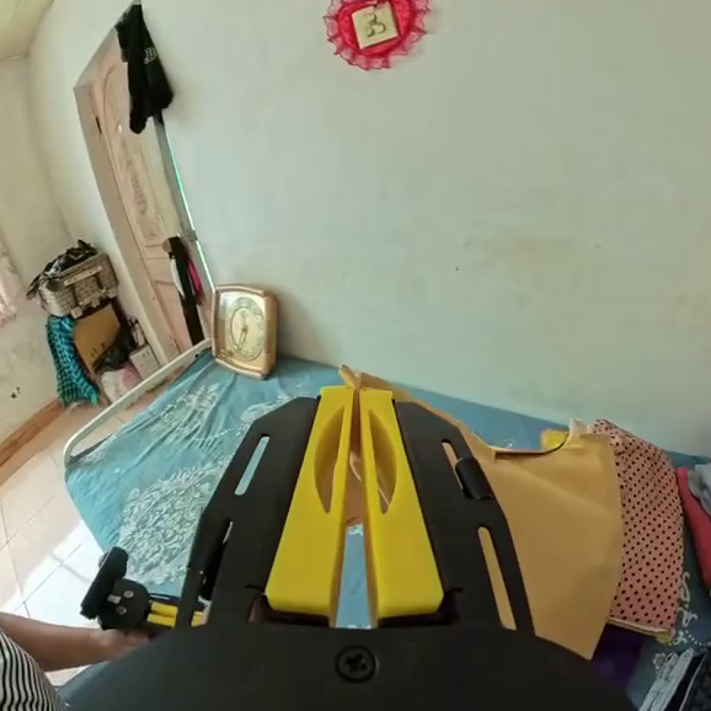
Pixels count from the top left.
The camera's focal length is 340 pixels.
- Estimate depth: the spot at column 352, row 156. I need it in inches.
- 38.3 inches
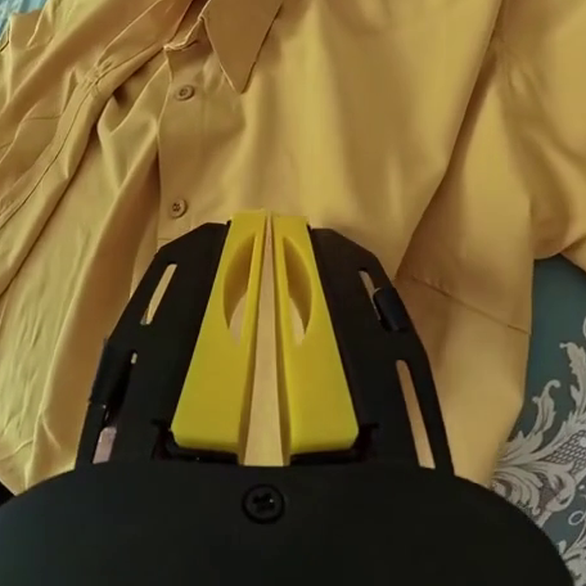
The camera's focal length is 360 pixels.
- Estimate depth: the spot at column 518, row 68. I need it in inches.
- 7.5 inches
